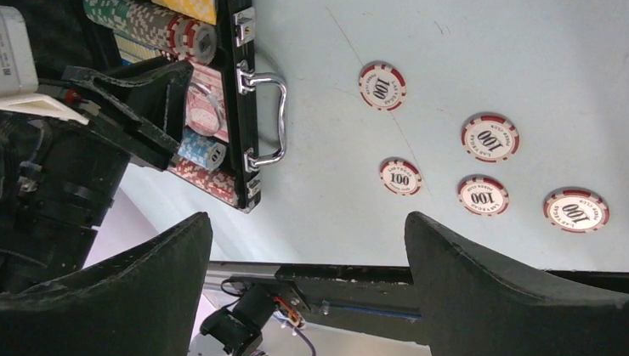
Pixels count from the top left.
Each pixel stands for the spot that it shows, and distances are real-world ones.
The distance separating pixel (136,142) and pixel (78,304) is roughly 21 cm.
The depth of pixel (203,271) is 14 cm.
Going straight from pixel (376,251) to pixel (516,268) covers 36 cm.
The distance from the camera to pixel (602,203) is 26 cm.
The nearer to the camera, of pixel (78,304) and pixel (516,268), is pixel (78,304).
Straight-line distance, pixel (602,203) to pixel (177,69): 33 cm.
